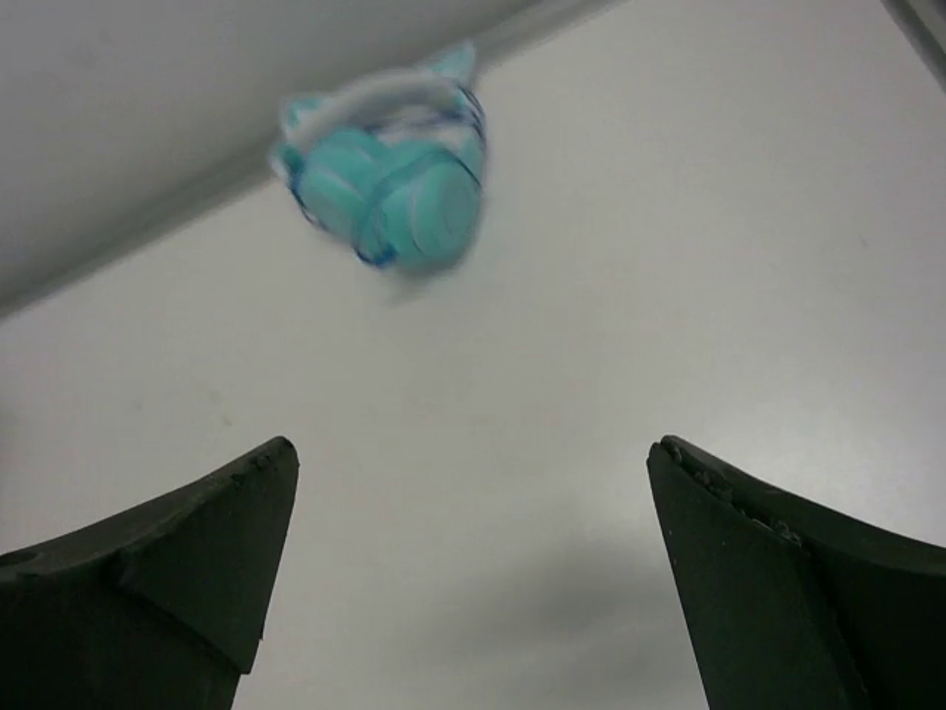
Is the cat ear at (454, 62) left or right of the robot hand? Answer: Pretty sure it's left.
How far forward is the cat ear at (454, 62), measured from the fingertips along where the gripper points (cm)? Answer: 42.0 centimeters in the pointing direction.
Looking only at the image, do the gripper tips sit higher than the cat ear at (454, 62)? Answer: No.
